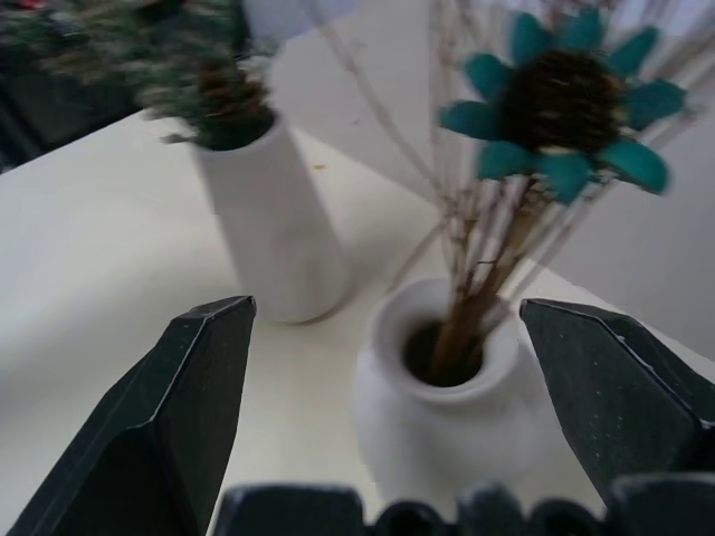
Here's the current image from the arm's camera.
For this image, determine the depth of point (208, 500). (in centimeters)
roughly 7cm
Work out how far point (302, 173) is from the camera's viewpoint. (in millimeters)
roughly 271mm
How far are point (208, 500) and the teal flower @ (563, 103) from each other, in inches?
roughly 4in
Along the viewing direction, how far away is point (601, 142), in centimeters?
roughly 9cm
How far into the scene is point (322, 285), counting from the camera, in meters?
roughly 0.31m
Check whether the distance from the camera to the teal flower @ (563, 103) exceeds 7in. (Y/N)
N
